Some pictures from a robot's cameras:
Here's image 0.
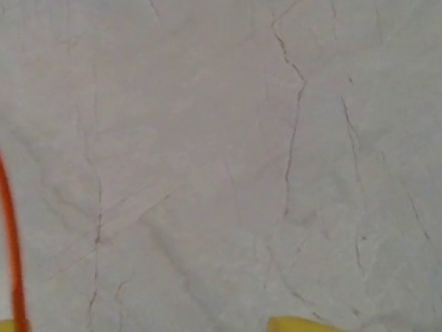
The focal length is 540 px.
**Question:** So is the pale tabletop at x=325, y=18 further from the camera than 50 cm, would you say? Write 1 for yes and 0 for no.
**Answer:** 0

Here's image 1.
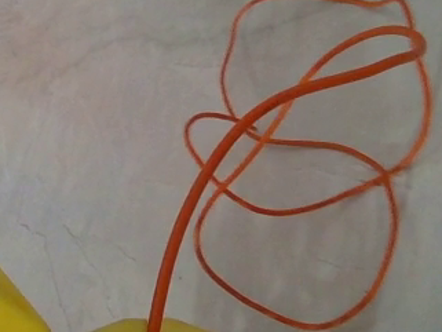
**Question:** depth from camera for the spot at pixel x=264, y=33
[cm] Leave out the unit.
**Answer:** 23

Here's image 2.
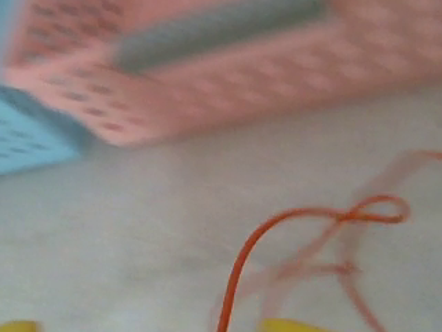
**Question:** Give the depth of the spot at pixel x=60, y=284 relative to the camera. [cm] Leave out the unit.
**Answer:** 27

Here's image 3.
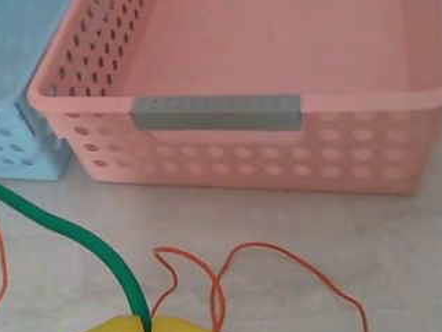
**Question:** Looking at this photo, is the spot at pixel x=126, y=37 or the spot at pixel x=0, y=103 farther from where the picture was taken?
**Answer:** spot at pixel x=126, y=37

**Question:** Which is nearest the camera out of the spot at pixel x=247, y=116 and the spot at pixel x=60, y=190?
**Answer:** spot at pixel x=247, y=116

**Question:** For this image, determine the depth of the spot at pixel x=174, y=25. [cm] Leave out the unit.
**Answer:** 43

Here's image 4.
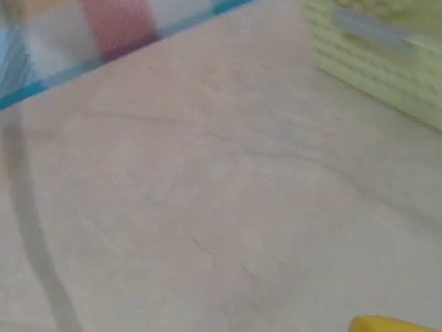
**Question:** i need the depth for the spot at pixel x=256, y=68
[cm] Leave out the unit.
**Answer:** 57

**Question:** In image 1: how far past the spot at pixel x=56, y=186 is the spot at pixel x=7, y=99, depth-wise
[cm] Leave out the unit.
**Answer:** 9

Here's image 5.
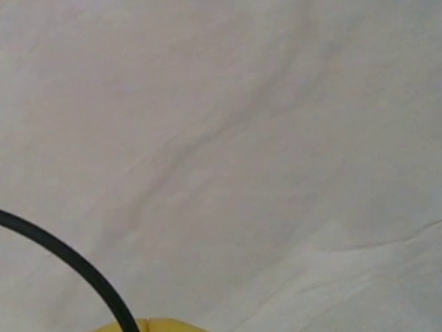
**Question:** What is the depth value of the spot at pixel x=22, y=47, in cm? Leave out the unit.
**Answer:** 27

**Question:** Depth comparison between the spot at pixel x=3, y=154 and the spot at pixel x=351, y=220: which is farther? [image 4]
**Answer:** spot at pixel x=3, y=154

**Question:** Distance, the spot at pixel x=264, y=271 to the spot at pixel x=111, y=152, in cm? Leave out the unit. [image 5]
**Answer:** 8

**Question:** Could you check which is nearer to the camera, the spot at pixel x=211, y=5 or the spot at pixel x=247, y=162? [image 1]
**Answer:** spot at pixel x=247, y=162

